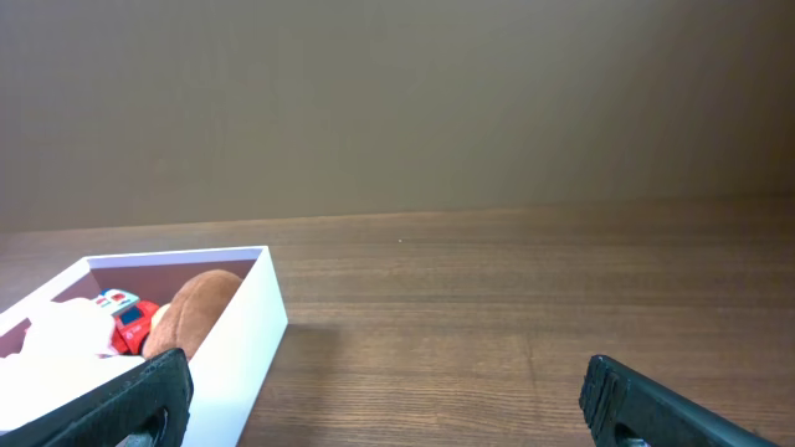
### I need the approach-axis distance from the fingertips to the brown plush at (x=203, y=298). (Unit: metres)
Around 0.193 metres to go.

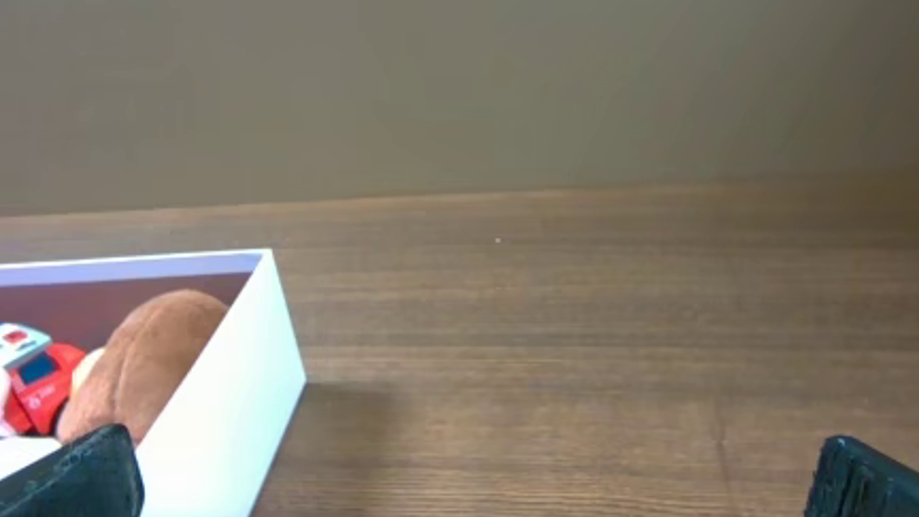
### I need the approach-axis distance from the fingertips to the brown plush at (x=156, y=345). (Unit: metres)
Around 0.187 metres to go.

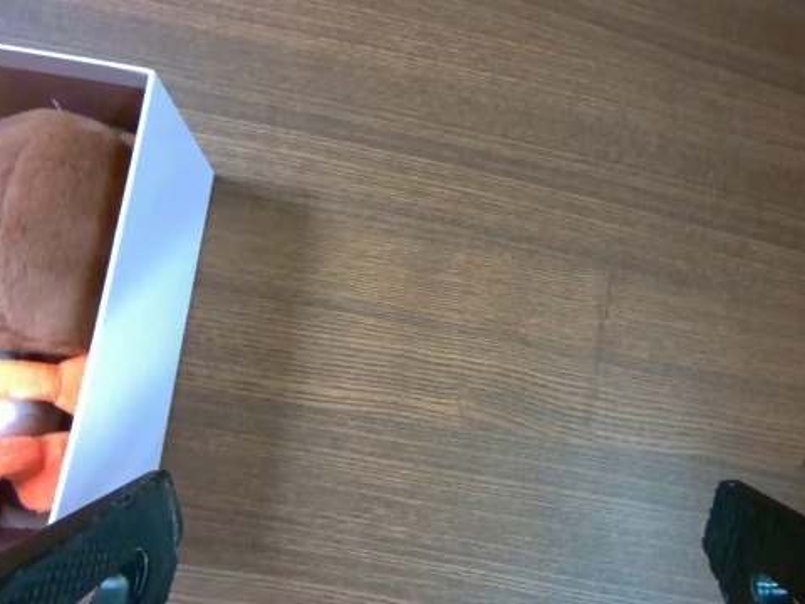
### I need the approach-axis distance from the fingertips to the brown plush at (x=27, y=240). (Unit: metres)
Around 0.118 metres to go.

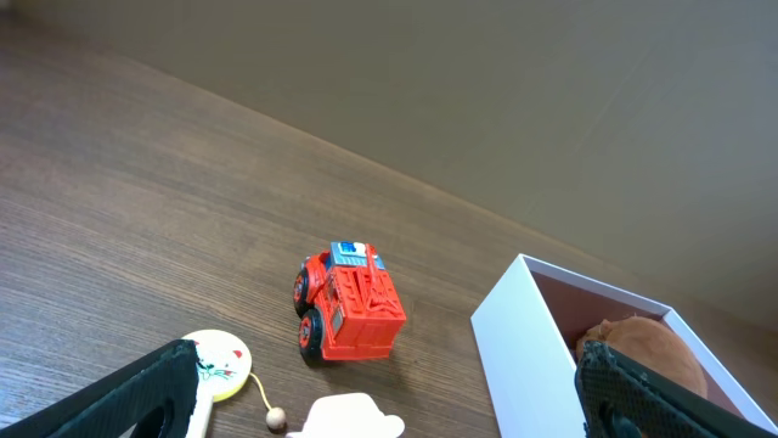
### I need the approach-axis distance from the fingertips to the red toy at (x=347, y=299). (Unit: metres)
Around 0.139 metres to go.

